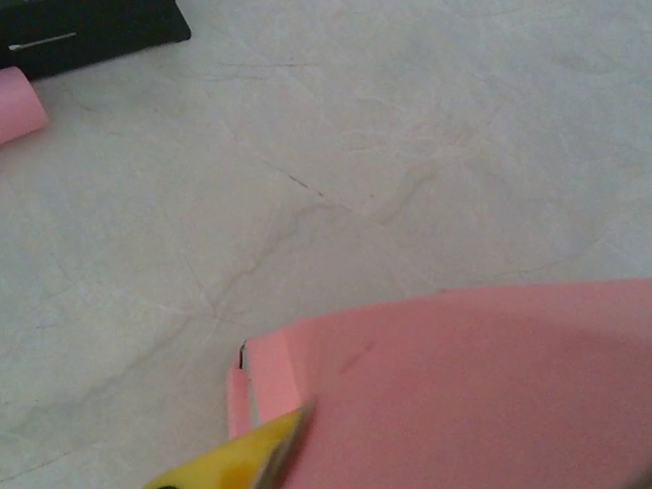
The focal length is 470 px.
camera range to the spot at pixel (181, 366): 17.5 cm
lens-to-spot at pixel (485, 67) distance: 25.9 cm
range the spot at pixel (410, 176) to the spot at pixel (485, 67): 8.6 cm
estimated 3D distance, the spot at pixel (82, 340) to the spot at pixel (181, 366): 3.7 cm
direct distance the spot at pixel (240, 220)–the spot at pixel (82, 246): 6.1 cm
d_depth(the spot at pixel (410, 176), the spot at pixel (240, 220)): 3.1 cm
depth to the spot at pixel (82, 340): 16.7 cm
